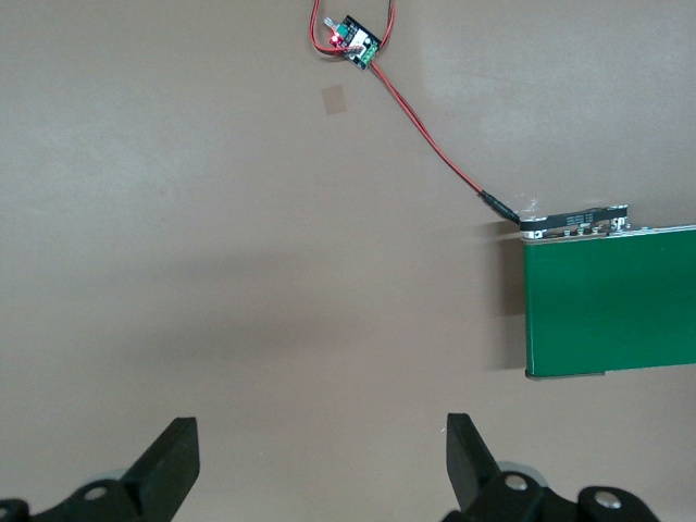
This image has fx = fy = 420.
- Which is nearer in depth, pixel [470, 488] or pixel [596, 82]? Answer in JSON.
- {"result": "pixel [470, 488]"}
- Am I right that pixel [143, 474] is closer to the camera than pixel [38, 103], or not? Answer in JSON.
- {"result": true}
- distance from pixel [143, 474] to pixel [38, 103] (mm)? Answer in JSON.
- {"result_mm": 553}
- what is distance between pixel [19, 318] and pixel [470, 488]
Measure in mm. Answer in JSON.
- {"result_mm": 644}
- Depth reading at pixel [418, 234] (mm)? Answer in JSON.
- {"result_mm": 506}
